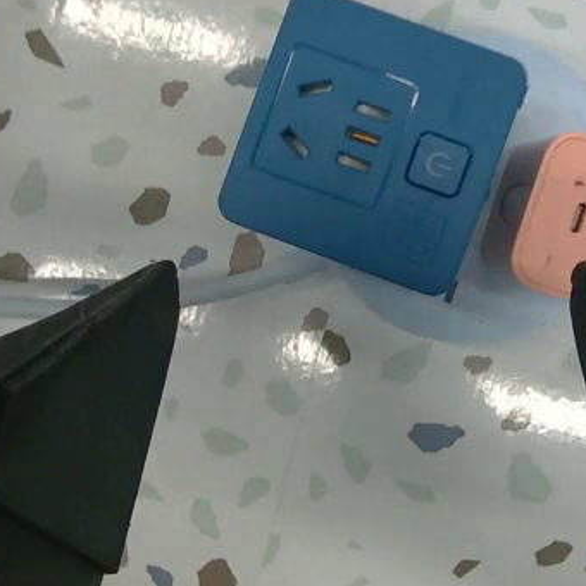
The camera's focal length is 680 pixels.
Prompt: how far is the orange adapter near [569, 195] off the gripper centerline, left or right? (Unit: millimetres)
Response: right by 50 mm

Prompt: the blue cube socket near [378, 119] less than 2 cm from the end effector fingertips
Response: no

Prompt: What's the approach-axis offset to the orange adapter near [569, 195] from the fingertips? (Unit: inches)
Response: 1.2 in

